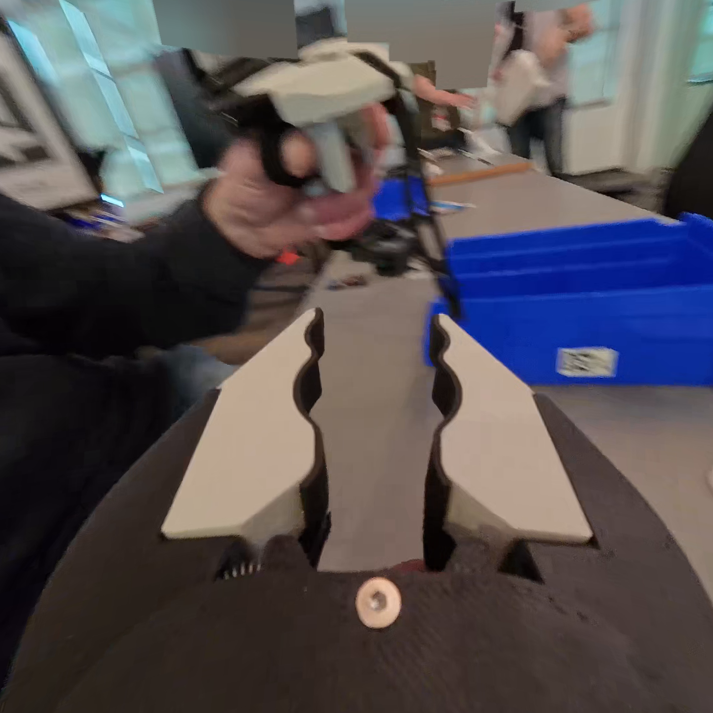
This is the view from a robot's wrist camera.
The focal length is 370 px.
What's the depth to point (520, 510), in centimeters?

6 cm from the camera.

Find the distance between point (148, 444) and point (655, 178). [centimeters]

Around 511 cm.

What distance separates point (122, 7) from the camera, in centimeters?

Depth: 412 cm.

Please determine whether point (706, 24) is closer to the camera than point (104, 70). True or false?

True

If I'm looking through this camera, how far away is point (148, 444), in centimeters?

Depth: 40 cm.

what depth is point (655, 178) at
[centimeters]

368 cm.

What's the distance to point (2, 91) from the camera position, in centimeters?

That's 67 cm.

